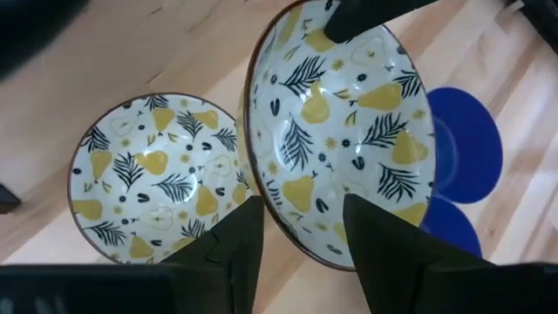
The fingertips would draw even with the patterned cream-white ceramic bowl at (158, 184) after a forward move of 4.5 in.
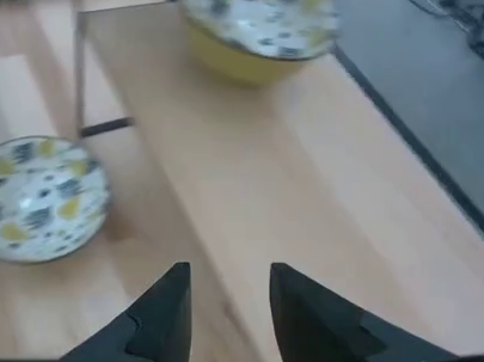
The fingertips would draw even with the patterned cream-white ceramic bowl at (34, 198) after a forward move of 9.8 in.
